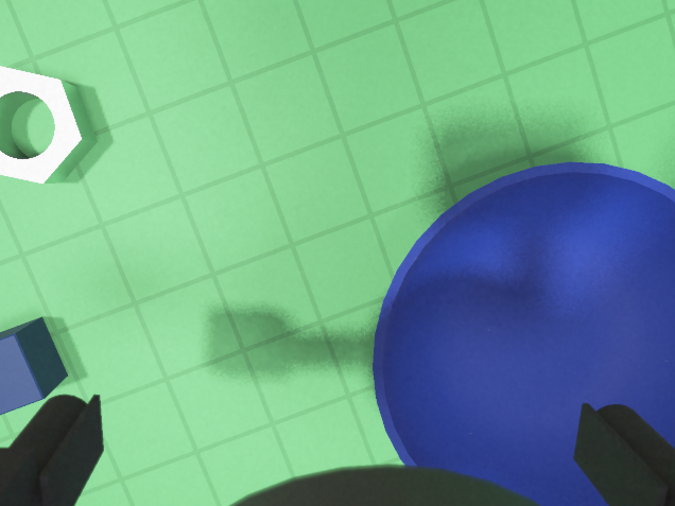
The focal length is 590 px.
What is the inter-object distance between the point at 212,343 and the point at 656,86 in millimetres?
177

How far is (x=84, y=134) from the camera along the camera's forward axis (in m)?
0.181

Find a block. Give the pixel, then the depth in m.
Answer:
(9, 369), 0.178 m

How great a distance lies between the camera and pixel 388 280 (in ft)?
0.690

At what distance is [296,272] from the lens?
206 mm

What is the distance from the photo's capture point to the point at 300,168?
20.2 centimetres

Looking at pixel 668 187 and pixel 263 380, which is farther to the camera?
pixel 263 380

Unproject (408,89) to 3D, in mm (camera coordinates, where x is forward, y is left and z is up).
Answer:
(202, -24, 55)

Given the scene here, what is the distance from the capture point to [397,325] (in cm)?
19.5

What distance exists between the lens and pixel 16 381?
17.8 cm

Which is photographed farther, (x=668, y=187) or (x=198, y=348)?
(x=198, y=348)

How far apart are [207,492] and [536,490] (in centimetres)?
11.5

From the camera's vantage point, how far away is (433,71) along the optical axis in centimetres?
20.3

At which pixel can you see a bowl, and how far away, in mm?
(559, 328), 215 mm

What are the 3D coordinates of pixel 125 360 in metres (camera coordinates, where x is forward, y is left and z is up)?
(0.204, 0.074, -0.038)

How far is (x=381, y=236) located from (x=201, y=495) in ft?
0.377

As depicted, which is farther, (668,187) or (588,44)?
(588,44)

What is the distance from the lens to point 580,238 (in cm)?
20.9

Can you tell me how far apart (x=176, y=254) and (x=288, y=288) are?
0.132ft
